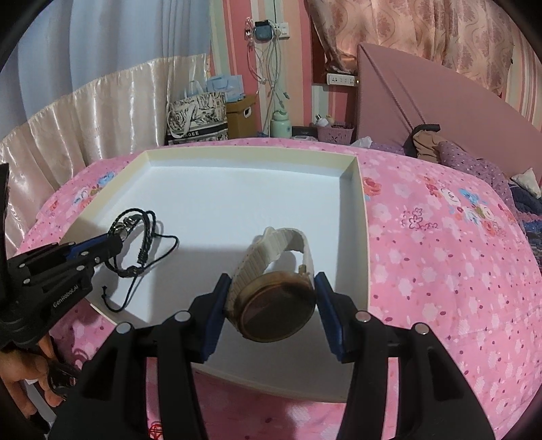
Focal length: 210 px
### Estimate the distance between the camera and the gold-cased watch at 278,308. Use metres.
The z-distance from the camera to the gold-cased watch at 278,308 is 0.094 m.

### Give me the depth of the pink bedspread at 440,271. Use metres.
The distance between the lens and the pink bedspread at 440,271 is 0.140 m.

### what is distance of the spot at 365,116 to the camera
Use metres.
The range from the camera to the spot at 365,116 is 0.839 m.

